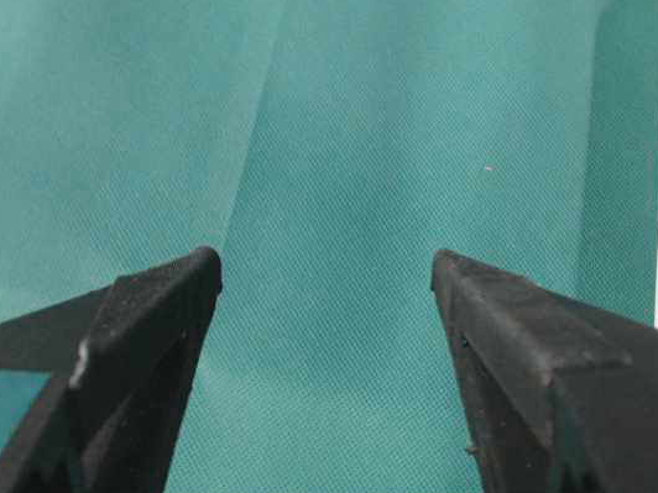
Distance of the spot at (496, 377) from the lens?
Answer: about 4.7 inches
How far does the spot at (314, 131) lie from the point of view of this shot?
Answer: about 11.4 inches
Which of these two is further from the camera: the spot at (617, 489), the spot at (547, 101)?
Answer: the spot at (547, 101)
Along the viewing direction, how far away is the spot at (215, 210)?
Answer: about 11.0 inches
